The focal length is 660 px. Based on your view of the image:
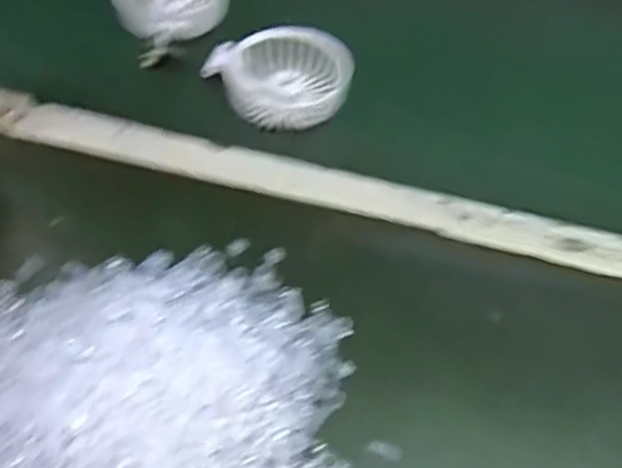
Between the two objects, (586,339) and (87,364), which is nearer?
(87,364)

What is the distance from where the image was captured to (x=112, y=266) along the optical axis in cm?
38.8

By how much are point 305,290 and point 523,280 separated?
0.436 ft

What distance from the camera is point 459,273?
401 millimetres

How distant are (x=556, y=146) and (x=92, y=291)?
1.510ft

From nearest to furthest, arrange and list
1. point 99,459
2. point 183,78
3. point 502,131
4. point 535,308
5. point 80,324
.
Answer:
point 99,459, point 80,324, point 535,308, point 183,78, point 502,131

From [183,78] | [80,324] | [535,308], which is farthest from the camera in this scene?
[183,78]

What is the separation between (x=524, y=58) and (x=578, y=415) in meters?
0.38

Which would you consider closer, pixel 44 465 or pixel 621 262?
pixel 44 465

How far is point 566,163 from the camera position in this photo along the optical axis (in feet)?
2.09

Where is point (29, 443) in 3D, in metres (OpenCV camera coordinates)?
(-0.138, 0.102, 0.325)

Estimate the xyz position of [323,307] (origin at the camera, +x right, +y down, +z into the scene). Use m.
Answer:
(0.007, 0.043, 0.387)

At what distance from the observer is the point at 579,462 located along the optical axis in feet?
1.19

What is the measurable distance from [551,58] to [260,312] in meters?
0.42

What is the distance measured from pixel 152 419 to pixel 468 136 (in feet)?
1.41

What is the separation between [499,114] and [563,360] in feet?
1.05

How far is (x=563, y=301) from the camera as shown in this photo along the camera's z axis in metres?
0.40

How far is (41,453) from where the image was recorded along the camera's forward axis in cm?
32.2

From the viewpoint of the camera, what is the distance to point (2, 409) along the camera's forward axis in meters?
0.34

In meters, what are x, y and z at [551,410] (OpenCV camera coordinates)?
(0.135, 0.099, 0.373)

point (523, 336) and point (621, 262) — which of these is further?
point (621, 262)

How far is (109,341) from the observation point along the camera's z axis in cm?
34.8

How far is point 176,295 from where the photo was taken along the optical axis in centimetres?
37.6
